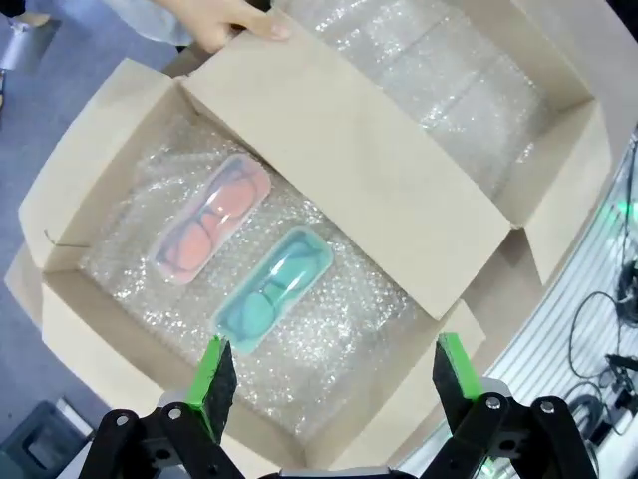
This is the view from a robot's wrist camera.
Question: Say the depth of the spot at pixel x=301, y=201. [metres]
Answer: approx. 0.419 m

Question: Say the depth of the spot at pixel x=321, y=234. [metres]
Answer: approx. 0.422 m

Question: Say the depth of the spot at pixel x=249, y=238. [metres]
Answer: approx. 0.413 m

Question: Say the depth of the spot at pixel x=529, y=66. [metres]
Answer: approx. 0.408 m

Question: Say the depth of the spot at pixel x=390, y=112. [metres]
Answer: approx. 0.329 m

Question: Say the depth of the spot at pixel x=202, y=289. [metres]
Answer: approx. 0.408 m

